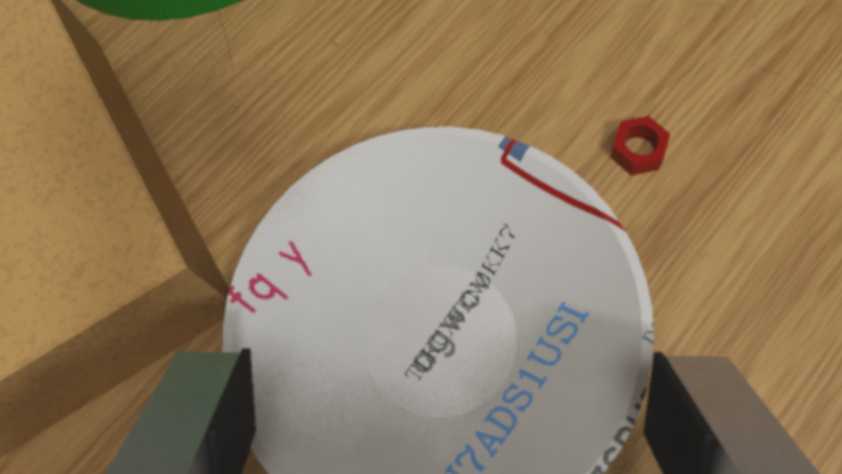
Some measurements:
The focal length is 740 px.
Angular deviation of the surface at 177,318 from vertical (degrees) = 0 deg
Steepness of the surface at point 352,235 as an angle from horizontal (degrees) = 40 deg
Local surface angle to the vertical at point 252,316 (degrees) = 47 deg
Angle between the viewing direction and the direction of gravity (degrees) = 22 deg
